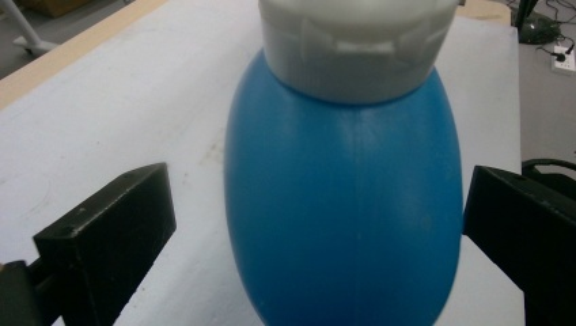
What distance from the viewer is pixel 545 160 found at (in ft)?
2.923

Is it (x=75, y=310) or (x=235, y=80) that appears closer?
(x=75, y=310)

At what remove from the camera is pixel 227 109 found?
0.310m

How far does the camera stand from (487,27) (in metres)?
0.404

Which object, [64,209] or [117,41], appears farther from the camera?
[117,41]

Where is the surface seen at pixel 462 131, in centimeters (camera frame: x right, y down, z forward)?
(16.9, -3.1, 28.5)

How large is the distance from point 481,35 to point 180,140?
0.406 metres

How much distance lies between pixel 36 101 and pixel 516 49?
577mm

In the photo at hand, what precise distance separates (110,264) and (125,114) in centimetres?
28.5

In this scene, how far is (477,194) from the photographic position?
0.277 ft

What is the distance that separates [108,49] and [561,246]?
1.550 feet

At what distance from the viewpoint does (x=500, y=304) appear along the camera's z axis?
0.621ft

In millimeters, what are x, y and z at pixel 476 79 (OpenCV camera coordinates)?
(214, -96, 334)

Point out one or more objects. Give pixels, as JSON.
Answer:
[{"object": "bottle", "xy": [344, 204]}]

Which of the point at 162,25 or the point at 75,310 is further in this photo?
the point at 162,25

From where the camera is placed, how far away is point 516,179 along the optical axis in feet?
0.253

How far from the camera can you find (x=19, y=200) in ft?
0.805

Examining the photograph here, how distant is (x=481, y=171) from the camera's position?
0.083m
